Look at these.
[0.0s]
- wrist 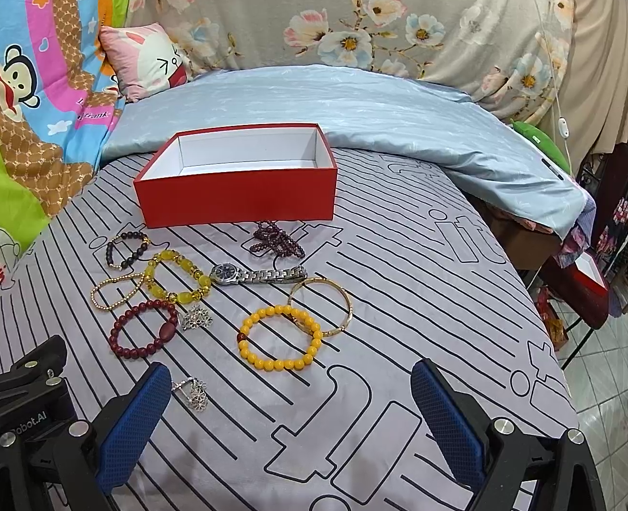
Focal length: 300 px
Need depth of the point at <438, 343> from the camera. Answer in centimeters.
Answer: 22.7 centimeters
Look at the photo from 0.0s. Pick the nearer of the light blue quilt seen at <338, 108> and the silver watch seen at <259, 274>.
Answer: the silver watch
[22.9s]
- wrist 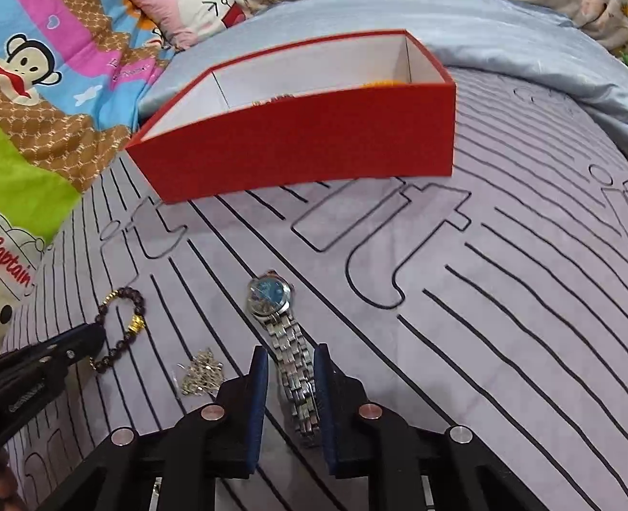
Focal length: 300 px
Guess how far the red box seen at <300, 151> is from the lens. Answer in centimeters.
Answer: 17.9 centimeters
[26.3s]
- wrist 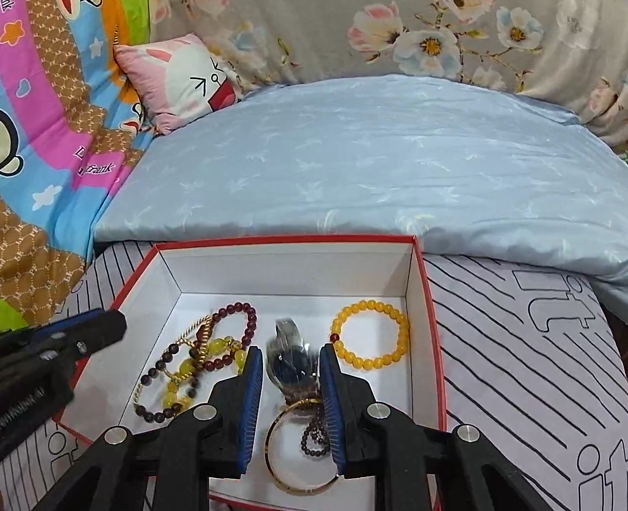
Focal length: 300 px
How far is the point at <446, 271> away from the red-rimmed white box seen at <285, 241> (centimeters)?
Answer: 15.4 centimeters
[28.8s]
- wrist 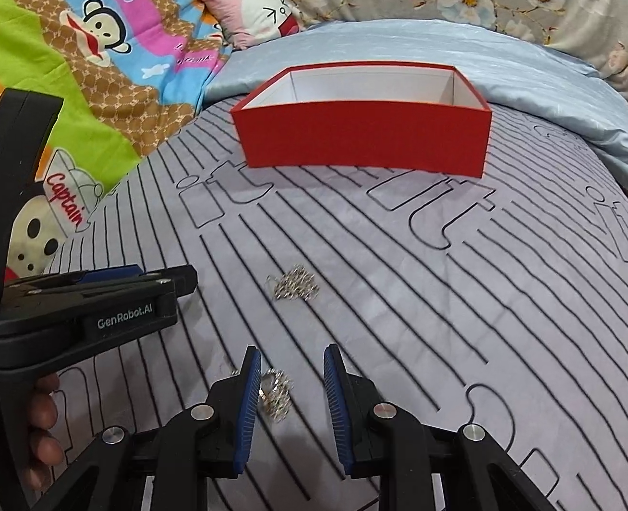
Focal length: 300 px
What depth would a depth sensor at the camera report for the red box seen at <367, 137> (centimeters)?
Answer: 23.6 centimeters
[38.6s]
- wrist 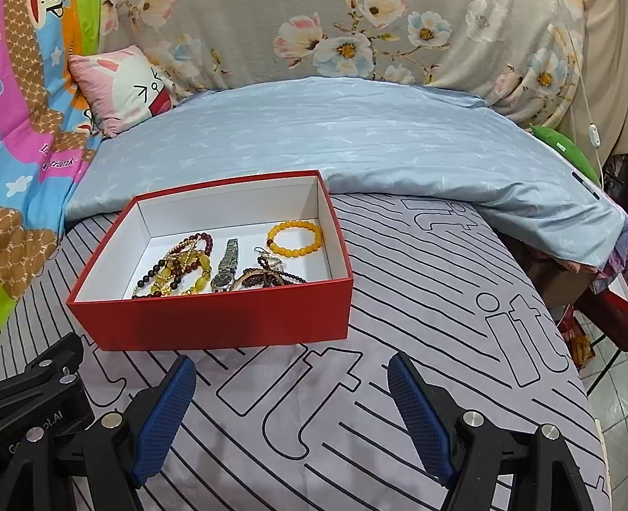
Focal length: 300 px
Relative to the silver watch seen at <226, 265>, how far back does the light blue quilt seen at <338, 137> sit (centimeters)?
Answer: 22.7 centimeters
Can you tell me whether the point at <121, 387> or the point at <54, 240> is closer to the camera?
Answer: the point at <121, 387>
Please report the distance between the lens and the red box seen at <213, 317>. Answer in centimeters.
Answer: 19.7 centimeters
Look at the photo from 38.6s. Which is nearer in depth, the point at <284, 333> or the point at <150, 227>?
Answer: the point at <284, 333>
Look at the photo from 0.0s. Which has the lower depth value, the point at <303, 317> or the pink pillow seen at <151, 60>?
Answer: the point at <303, 317>
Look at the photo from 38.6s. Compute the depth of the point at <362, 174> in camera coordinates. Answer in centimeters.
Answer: 39.4 centimeters
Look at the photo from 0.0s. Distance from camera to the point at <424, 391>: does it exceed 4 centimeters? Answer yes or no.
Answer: yes
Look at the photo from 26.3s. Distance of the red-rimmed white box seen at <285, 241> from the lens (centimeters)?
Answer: 23.1 centimeters
